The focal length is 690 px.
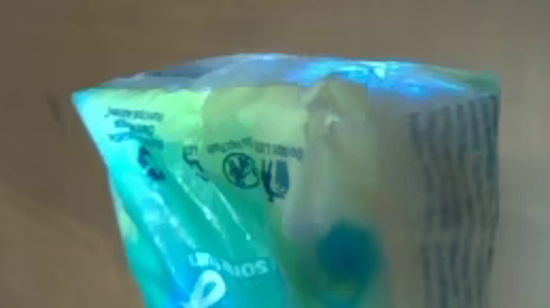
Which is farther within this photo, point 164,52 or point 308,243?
point 164,52

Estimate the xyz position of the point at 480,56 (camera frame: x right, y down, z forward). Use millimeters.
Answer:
(90, -43, 296)

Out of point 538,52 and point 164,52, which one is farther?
point 164,52

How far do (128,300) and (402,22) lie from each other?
0.579 feet

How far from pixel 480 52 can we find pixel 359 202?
250 millimetres

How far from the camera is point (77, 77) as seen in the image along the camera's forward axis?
350 mm

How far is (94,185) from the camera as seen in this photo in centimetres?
33.9

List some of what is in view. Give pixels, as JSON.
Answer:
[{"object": "teal packet", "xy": [304, 304]}]

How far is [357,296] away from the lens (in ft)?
0.22

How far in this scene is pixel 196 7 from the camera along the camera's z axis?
0.34 m

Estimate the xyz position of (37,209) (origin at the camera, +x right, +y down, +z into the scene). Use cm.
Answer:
(-10.9, 2.7, 34.5)

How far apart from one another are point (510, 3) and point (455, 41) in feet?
0.10

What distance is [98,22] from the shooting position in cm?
35.2

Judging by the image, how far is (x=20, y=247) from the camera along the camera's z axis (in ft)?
1.13

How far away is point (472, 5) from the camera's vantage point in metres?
0.30

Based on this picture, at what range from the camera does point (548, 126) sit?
0.927ft

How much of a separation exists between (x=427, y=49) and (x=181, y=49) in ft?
0.37
